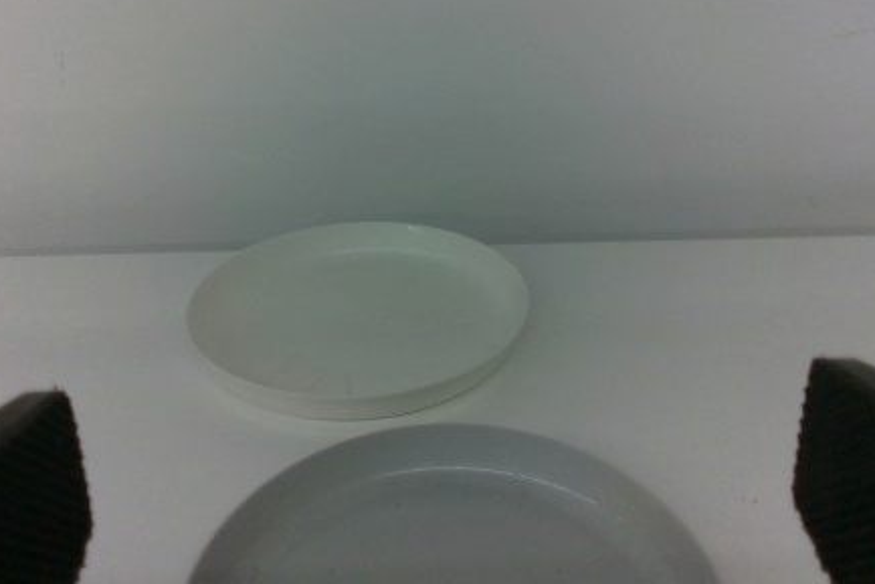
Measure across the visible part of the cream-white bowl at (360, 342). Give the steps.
Real size ≈ 18.5 cm
Edge pixels: (186, 321), (526, 321)
Apparent size = 526 - 186 = 340 px
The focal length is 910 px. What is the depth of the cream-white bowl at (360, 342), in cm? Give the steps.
Depth = focal length * real size / apparent size = 910 * 18.5 / 340 = 49.5 cm
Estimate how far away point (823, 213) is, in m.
0.673
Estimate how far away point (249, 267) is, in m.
0.563
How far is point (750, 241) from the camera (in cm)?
60.5
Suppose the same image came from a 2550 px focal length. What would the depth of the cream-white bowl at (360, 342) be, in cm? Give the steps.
Depth = focal length * real size / apparent size = 2550 * 18.5 / 340 = 138.8 cm
